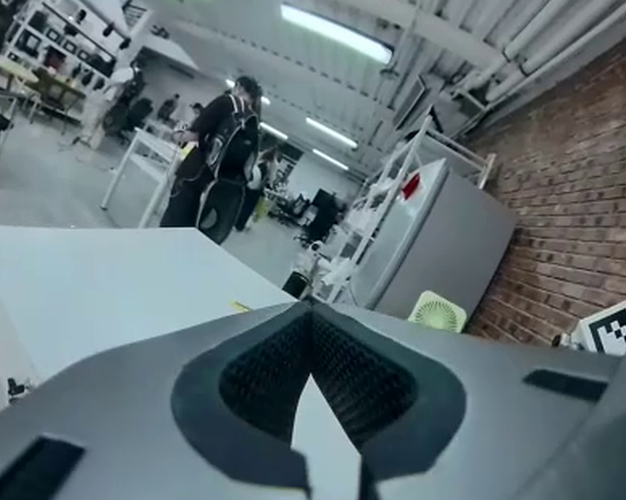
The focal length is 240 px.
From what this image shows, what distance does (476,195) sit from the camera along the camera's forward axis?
1091 mm

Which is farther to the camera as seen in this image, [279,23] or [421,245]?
[279,23]

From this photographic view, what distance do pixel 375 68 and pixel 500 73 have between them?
1644 millimetres

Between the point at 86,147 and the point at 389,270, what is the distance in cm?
406.2

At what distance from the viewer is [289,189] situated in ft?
15.180

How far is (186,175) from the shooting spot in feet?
4.282

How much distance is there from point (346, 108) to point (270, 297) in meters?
4.123

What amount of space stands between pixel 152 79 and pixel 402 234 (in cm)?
561.6

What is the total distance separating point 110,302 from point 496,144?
2516 millimetres

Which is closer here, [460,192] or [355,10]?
[460,192]

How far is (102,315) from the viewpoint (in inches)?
10.91

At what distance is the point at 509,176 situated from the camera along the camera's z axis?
54.82 inches

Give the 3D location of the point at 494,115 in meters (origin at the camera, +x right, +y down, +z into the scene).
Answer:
(1.832, -1.219, 1.846)

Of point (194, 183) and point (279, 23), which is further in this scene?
point (279, 23)

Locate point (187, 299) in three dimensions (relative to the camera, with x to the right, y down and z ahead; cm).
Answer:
(-23.1, 10.0, 44.0)

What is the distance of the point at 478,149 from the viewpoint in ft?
6.508

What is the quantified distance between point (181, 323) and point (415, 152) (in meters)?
1.719

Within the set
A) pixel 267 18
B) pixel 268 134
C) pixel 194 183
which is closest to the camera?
pixel 194 183

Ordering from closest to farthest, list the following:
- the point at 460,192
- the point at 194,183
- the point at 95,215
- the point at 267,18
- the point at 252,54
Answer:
the point at 460,192 < the point at 194,183 < the point at 95,215 < the point at 267,18 < the point at 252,54

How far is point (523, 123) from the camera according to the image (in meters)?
1.356

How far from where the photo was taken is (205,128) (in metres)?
1.255

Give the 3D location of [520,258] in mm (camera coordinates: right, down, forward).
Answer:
(1069, 105, 1086)

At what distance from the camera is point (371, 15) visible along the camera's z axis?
1637mm
